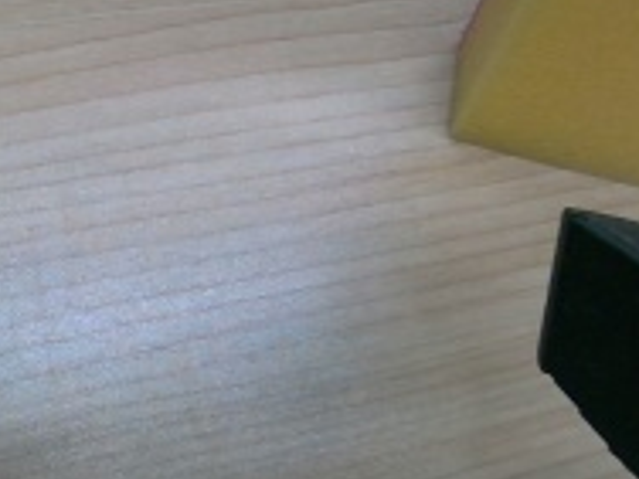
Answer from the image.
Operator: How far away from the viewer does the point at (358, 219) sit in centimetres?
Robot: It's roughly 14.8 cm from the lens.
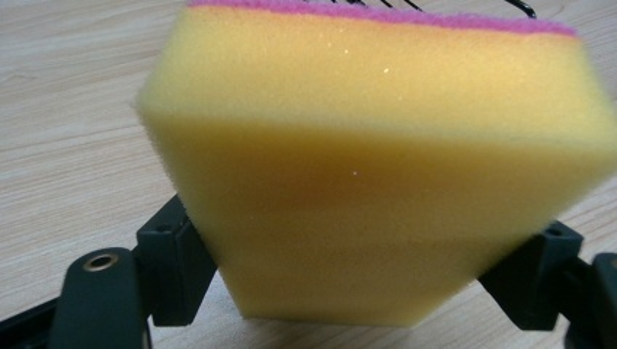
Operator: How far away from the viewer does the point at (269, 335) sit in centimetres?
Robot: It's roughly 12.5 cm from the lens.
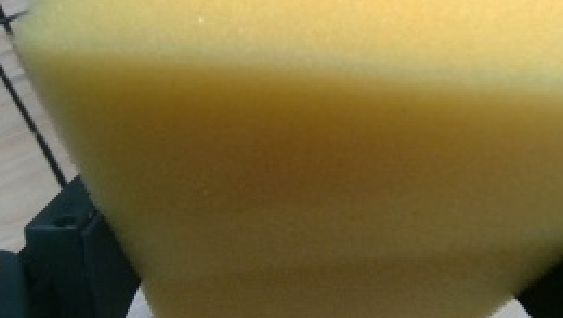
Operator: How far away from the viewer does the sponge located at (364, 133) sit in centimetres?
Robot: It's roughly 4.3 cm from the lens.
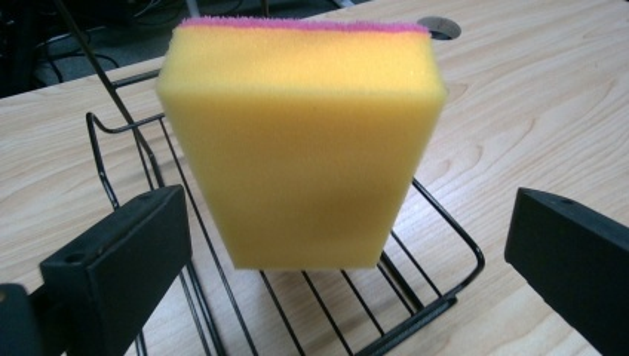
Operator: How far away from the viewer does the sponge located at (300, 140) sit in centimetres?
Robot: It's roughly 8.6 cm from the lens.
